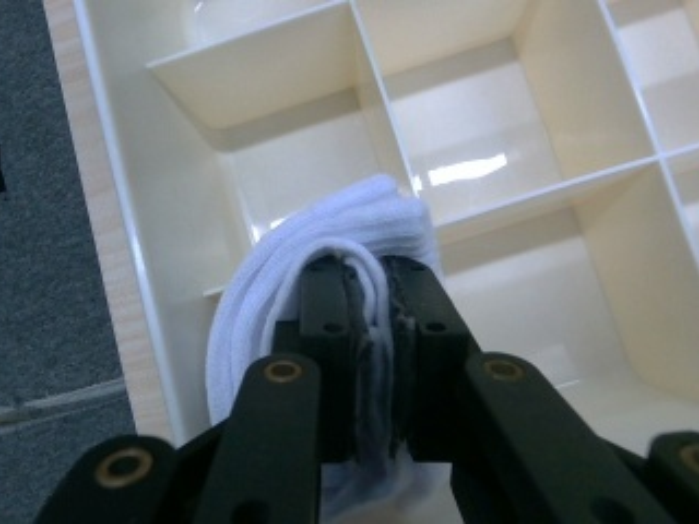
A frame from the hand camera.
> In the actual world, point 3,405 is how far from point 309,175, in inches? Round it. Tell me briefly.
Measured point to point, point 3,405 and point 309,175 are 35 inches apart.
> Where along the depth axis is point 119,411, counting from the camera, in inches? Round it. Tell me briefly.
The z-distance from the camera to point 119,411 is 30 inches.
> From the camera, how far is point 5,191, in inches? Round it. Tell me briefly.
Point 5,191 appears at a camera distance of 32 inches.
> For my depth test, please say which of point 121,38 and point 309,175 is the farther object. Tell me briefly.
As for point 121,38 and point 309,175, the farther away is point 309,175.
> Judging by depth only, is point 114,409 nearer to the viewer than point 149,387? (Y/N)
N
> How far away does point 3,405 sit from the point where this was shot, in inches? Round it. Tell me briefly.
Seen from the camera, point 3,405 lies at a depth of 31 inches.
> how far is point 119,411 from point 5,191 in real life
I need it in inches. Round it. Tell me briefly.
In the real scene, point 5,191 and point 119,411 are separated by 18 inches, point to point.
